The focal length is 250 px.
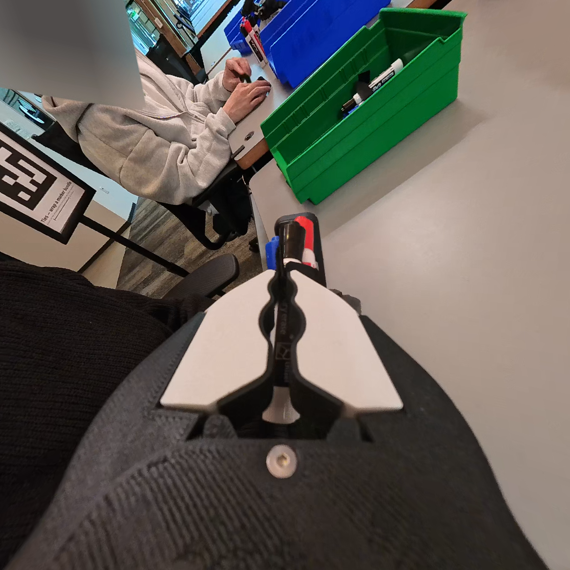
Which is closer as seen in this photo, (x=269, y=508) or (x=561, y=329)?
(x=269, y=508)

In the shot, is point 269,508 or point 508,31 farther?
point 508,31

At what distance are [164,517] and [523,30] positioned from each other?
25.86 inches

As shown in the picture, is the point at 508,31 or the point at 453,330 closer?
the point at 453,330

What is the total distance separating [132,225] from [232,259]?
13.094 feet

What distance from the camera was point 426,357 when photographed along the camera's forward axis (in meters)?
0.263

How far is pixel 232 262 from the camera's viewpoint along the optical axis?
47.2 cm

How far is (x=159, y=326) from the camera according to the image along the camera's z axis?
37.5 cm

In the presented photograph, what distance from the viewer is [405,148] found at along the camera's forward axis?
0.410 metres

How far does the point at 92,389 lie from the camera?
0.259 metres

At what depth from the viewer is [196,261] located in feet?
6.893

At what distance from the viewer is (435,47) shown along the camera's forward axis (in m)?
0.327

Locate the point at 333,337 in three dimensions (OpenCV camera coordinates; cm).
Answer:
(1.7, 1.8, 8.6)

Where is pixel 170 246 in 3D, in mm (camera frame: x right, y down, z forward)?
(-1164, -393, 2574)

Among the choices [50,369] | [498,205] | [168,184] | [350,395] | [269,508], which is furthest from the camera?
[168,184]

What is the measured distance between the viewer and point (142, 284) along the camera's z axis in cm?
254.8

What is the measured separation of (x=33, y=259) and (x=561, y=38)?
13.898 ft

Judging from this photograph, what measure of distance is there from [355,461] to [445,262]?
30.7 centimetres

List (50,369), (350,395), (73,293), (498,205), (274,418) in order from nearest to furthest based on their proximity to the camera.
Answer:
1. (350,395)
2. (274,418)
3. (50,369)
4. (498,205)
5. (73,293)

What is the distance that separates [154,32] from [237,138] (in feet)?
16.134

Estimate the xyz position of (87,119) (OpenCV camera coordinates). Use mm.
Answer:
(-534, -448, 683)

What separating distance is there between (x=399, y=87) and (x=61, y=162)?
167.49 inches

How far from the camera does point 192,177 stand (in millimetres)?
797
